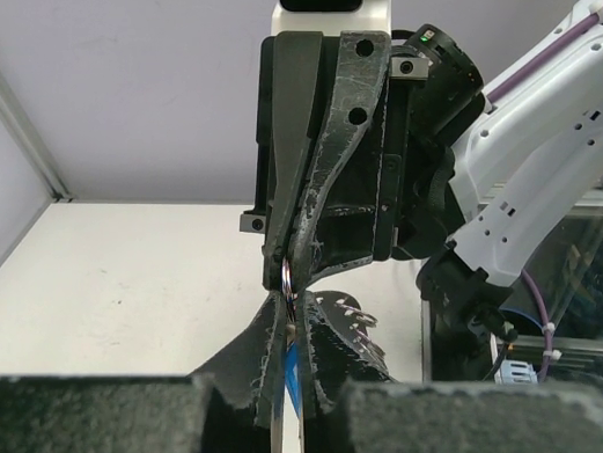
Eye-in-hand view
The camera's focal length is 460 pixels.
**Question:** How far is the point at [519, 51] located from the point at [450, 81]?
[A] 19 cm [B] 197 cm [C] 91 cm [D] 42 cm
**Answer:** D

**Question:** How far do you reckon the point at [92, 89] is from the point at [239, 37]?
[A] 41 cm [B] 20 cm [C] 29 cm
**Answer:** C

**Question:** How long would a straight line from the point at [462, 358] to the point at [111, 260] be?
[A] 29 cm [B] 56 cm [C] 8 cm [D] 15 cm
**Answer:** B

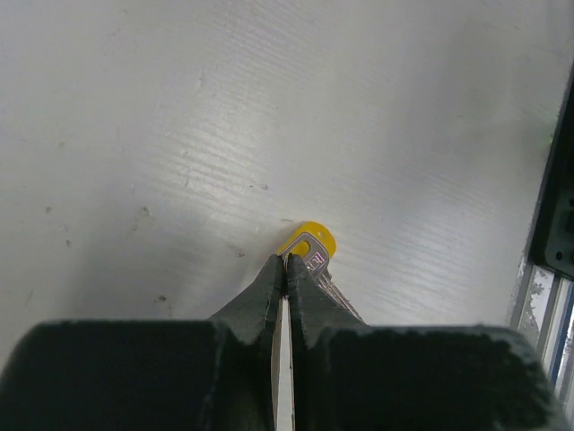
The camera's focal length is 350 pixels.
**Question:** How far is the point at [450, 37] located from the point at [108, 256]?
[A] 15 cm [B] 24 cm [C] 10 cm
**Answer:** B

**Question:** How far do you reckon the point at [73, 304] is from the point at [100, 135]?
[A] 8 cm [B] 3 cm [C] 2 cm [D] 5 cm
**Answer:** A

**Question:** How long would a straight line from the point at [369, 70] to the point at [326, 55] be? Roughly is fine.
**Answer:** 3 cm.

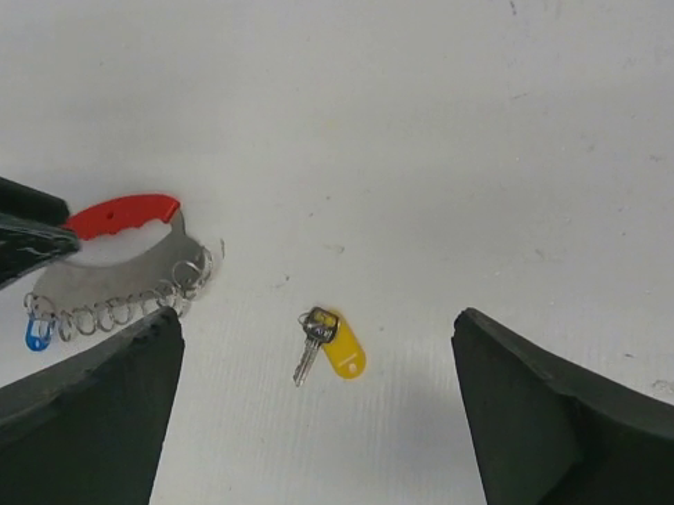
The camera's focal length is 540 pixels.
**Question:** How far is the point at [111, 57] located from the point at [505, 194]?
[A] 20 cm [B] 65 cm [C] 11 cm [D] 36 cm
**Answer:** D

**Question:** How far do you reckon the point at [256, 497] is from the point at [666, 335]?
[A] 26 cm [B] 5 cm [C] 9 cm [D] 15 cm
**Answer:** A

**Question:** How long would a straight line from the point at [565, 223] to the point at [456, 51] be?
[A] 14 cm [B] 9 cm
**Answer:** A

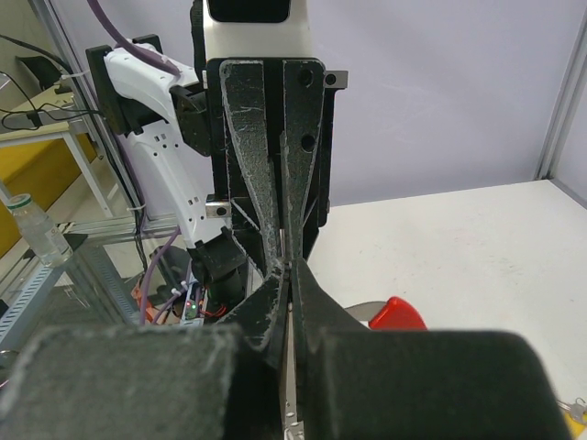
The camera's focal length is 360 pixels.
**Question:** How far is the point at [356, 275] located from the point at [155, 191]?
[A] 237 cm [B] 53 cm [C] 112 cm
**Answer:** B

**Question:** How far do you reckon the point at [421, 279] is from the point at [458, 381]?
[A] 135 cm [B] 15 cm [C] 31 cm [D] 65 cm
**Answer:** D

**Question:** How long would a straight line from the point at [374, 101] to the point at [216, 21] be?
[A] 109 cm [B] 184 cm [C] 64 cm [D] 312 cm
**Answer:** C

